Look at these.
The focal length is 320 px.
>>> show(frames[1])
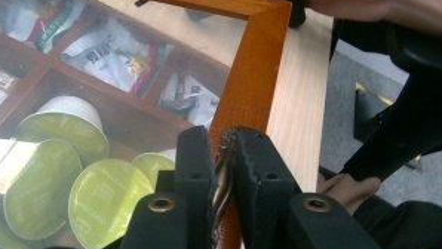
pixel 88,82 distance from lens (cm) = 17.0
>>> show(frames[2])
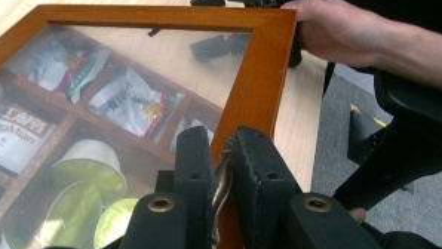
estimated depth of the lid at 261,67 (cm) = 18.9
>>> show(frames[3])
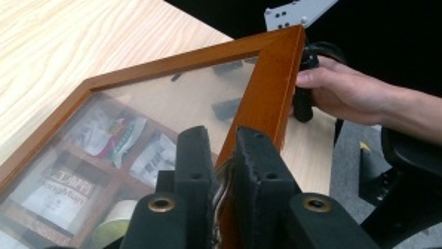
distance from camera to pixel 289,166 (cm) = 41.5
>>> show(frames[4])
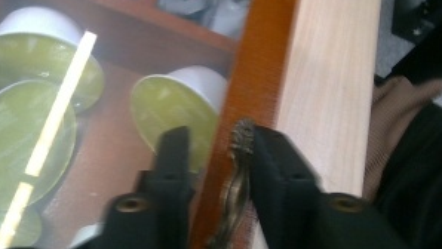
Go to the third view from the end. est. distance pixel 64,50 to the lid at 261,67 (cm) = 14.3
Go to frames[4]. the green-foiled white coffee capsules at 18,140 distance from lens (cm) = 11.5
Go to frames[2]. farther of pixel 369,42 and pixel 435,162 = pixel 435,162
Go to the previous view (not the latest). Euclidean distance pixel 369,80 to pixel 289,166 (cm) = 13.6
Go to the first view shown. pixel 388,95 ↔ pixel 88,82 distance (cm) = 182.5
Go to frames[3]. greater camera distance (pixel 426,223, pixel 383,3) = pixel 383,3
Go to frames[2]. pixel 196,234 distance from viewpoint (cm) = 8.1
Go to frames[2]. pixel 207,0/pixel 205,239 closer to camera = pixel 205,239
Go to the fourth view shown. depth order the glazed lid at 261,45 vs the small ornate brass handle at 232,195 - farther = glazed lid
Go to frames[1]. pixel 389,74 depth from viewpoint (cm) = 185.9
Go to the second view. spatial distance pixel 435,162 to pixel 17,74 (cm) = 48.7
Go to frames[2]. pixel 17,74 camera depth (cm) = 20.6
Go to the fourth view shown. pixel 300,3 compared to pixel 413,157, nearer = pixel 300,3
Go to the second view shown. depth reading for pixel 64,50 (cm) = 22.6
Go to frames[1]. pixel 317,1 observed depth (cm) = 36.9
